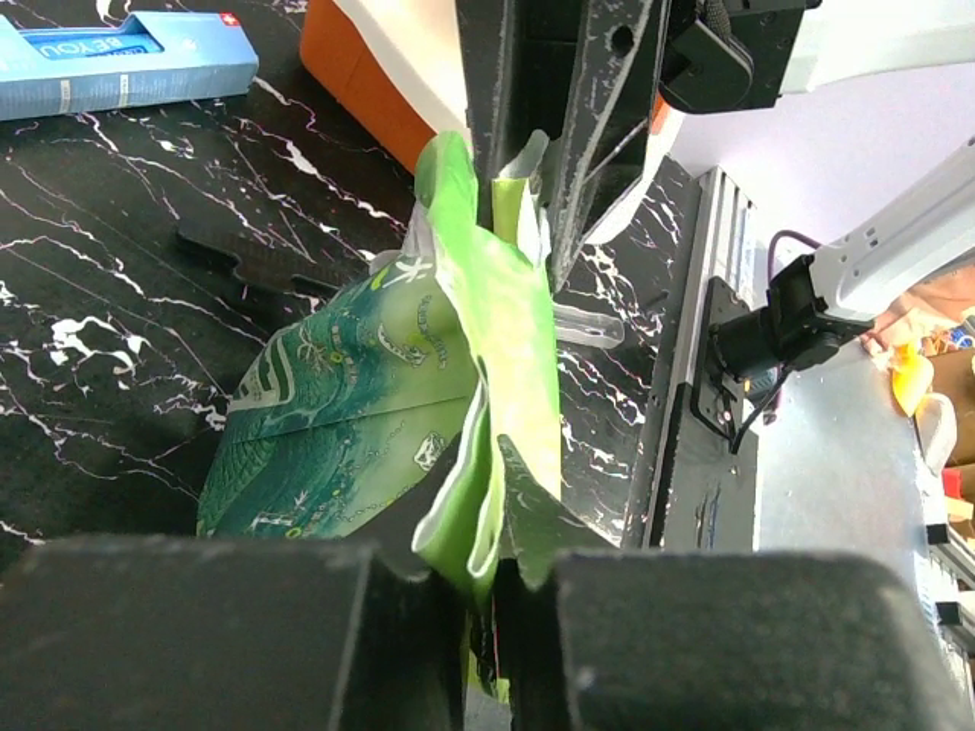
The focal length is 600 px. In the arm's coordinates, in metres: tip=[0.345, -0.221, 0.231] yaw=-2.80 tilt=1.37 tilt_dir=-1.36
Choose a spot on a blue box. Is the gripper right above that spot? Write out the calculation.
Blue box: pixel (160, 57)
Going straight down, the gripper lands at: (251, 559)
Error right in the picture ≈ -0.113 m
Error up in the picture ≈ 0.263 m
Picture right, in the arm's axes = (cos(yaw), sin(yaw)) = (cos(-2.80), sin(-2.80)) = (-0.942, -0.335)
Picture up, in the arm's axes = (-sin(yaw), cos(yaw)) = (0.335, -0.942)
Move = error right × picture right + error up × picture up = -0.113 × (-0.942, -0.335) + 0.263 × (0.335, -0.942) = (0.195, -0.210) m
Target = tip + move = (0.345, -0.221) + (0.195, -0.210) = (0.540, -0.431) m
Length of the move = √(0.195² + (-0.210)²) = 0.287 m
Lined up (within 0.02 m)? 0.287 ≥ 0.02, so no
